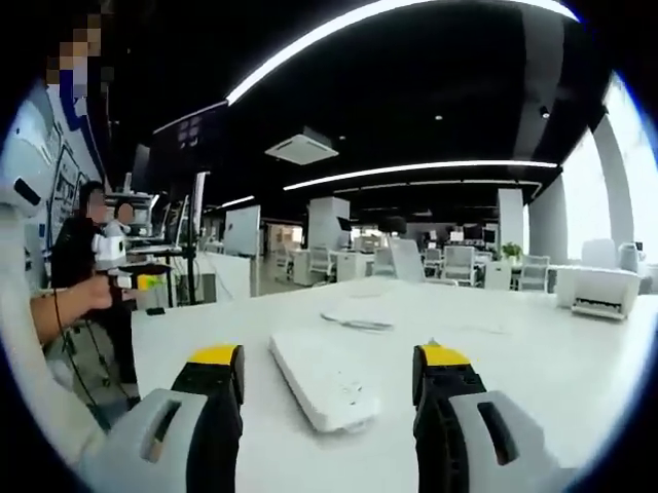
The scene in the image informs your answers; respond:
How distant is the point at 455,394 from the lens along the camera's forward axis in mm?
55

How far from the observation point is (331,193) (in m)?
4.988

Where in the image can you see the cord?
(355, 323)

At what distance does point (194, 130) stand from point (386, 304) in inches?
45.33

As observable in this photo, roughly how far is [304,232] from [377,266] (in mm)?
2092

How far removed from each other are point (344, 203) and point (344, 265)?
191.5cm

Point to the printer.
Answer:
[601, 291]

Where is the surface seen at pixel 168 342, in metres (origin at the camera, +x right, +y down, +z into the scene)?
(-0.286, 0.166, 0.283)

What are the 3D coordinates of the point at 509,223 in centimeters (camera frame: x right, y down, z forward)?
(429.7, -62.7, 377.5)

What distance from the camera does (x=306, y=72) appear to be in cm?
175.3

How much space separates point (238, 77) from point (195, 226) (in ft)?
7.196

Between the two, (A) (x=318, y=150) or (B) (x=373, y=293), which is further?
(A) (x=318, y=150)

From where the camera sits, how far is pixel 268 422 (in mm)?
164

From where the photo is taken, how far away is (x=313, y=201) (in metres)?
4.912

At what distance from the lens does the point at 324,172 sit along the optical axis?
4.470 metres

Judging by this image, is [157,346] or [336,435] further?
[157,346]

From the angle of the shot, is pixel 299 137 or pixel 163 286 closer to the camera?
pixel 163 286

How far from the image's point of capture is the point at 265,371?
26.6 centimetres

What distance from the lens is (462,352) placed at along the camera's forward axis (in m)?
0.305
